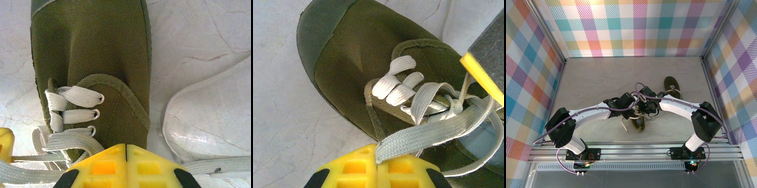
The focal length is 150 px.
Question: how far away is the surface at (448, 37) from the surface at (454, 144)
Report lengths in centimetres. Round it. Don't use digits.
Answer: eleven centimetres

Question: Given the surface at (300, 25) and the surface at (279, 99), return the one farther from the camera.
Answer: the surface at (279, 99)

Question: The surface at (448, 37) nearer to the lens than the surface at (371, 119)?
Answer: nope

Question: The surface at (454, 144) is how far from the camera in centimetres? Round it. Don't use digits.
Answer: twelve centimetres

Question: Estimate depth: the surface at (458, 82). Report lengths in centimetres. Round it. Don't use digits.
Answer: eleven centimetres

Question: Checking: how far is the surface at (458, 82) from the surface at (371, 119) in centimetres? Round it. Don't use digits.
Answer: seven centimetres

